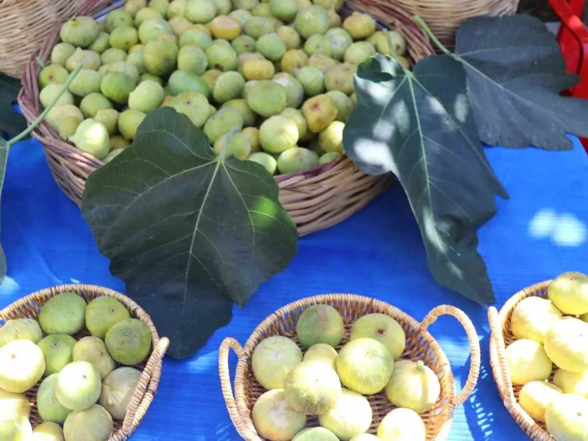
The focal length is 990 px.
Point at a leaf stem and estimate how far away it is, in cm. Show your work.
Position in the image: (46, 110)
Edges: (9, 147), (82, 65)
Apparent size = √((82 − 9)² + (147 − 65)²) = 110 px
Physical size ≈ 11.3 cm
Distance = focal length × physical size / apparent size = 990 × 11.3 / 110 = 101.7 cm
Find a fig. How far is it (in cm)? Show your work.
Position in the image: (365, 365)
Edges: (337, 354), (390, 377)
Apparent size = √((390 − 337)² + (377 − 354)²) = 58 px
Physical size ≈ 4.8 cm
Distance = focal length × physical size / apparent size = 990 × 4.8 / 58 = 81.9 cm
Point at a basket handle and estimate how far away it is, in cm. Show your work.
Position in the image: (471, 346)
Edges: (447, 304), (474, 389)
Apparent size = √((474 − 447)² + (389 − 304)²) = 89 px
Physical size ≈ 7.4 cm
Distance = focal length × physical size / apparent size = 990 × 7.4 / 89 = 82.3 cm
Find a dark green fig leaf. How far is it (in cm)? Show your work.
Position in the image: (429, 159)
Edges: (386, 57), (484, 303)
Apparent size = √((484 − 386)² + (303 − 57)²) = 265 px
Physical size ≈ 26.3 cm
Distance = focal length × physical size / apparent size = 990 × 26.3 / 265 = 98.3 cm
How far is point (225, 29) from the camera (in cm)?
115.6
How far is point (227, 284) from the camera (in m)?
0.941
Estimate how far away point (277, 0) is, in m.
1.204
